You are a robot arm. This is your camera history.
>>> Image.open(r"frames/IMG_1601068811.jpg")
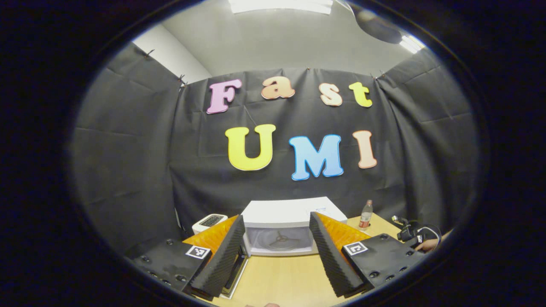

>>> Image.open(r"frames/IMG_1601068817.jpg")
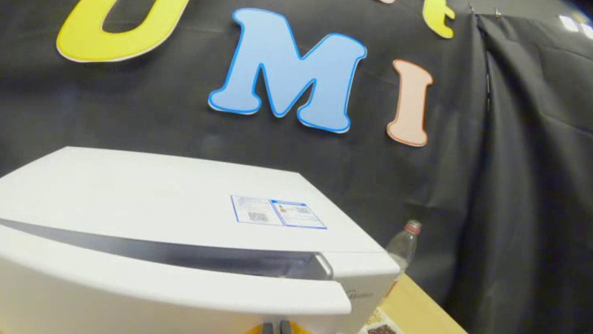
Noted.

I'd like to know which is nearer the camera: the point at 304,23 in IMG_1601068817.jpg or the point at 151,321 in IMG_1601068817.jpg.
The point at 151,321 in IMG_1601068817.jpg
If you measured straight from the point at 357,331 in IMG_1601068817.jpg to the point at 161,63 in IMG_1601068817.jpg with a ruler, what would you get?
640mm
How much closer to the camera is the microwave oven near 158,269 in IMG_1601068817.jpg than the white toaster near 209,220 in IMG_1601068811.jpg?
491mm
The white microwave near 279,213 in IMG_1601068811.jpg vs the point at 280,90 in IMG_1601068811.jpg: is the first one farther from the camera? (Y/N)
N
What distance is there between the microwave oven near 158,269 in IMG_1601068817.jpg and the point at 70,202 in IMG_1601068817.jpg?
137mm
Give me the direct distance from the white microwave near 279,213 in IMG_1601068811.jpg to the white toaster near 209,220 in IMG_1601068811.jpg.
405mm
